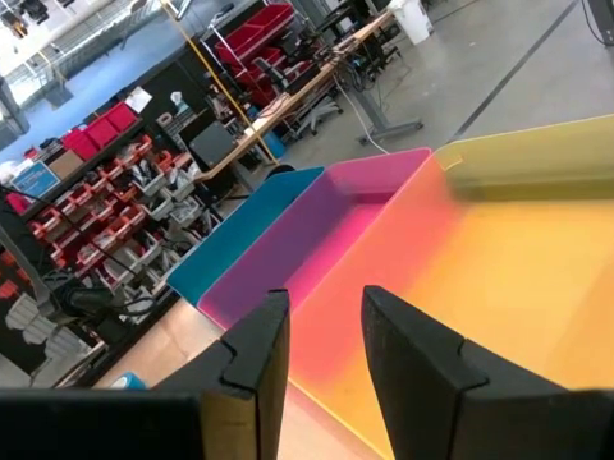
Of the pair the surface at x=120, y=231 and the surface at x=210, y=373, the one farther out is the surface at x=120, y=231.
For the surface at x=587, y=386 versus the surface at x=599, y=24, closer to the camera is the surface at x=587, y=386.
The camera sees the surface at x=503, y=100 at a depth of 2.55 m.
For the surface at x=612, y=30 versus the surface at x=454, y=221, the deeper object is the surface at x=612, y=30.
